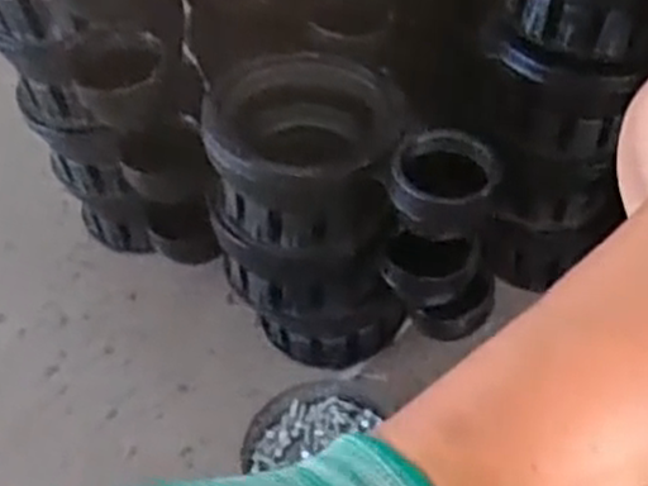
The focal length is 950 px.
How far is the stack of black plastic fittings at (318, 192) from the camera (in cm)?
78.2
